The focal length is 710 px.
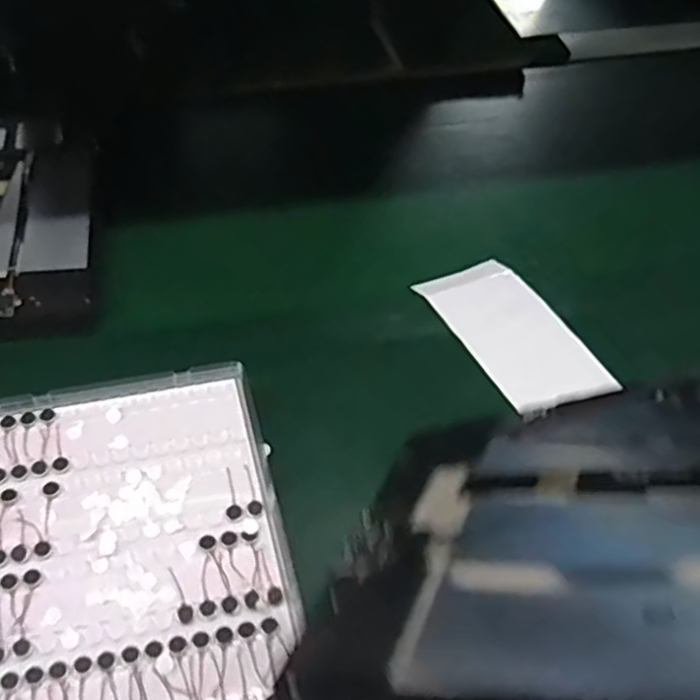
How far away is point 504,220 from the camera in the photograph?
0.635 m

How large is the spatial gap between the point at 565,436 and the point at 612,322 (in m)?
0.320

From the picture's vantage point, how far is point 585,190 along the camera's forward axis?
682 mm

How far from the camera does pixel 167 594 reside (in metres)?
0.370

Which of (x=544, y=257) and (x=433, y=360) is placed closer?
(x=433, y=360)

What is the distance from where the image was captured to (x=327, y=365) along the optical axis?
1.693 ft

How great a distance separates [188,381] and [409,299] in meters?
0.201

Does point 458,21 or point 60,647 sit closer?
point 60,647

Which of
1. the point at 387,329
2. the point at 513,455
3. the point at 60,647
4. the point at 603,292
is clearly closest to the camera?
the point at 513,455

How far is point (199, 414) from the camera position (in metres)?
0.438

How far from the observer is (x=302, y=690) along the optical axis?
0.746ft

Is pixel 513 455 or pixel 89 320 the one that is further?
pixel 89 320

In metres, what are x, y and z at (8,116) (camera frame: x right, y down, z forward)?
(-0.316, -0.216, 0.627)

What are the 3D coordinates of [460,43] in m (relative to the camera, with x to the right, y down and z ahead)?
(0.115, -0.327, 0.786)

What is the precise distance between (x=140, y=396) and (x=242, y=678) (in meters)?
0.180

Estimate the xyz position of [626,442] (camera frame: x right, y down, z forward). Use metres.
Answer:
(0.097, 0.033, 0.266)

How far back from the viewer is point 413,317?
0.557 m

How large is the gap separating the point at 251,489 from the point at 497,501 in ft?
0.591

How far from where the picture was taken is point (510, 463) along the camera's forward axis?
0.949ft

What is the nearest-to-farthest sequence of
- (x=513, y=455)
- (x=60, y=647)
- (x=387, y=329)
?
(x=513, y=455), (x=60, y=647), (x=387, y=329)

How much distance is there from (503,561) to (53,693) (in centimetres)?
23.6

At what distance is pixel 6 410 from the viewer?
1.376 feet

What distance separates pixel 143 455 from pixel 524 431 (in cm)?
22.7
